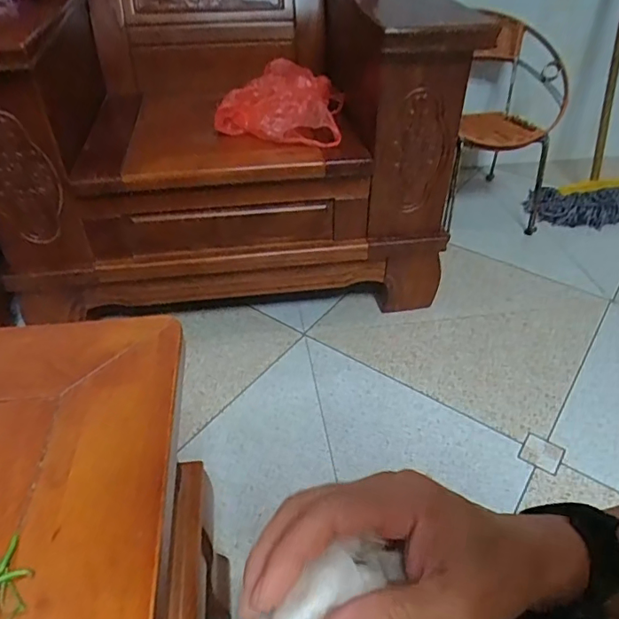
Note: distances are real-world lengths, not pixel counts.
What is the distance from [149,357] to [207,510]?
24.9 cm

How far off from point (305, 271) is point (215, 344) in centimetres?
27.0

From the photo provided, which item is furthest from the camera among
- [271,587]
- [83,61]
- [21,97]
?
[83,61]

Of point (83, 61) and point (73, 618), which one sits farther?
point (83, 61)

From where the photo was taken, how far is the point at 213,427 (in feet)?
3.359

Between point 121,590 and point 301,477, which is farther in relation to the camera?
point 301,477

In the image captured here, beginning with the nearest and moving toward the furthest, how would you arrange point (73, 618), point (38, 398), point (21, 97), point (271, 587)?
1. point (271, 587)
2. point (73, 618)
3. point (38, 398)
4. point (21, 97)

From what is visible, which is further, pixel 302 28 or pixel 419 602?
pixel 302 28

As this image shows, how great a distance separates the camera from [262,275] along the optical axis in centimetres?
117.0

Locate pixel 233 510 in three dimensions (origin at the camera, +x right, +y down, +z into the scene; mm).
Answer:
(-130, 344, 889)

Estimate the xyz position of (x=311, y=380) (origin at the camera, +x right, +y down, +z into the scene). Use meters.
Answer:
(0.005, 0.154, 1.136)

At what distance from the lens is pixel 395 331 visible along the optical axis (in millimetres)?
1269

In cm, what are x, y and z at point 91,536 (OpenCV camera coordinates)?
(-12.9, 13.5, 30.8)

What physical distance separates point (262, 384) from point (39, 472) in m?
0.785

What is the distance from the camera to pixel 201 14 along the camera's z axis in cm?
124.4

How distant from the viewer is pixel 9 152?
0.894m

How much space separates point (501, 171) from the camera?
2.038 meters

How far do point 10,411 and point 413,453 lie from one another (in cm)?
74.9

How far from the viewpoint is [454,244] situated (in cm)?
153.7

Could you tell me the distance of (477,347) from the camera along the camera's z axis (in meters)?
1.220

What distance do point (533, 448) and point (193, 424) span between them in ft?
2.197

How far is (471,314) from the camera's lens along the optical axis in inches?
51.62

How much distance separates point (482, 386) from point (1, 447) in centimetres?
97.5
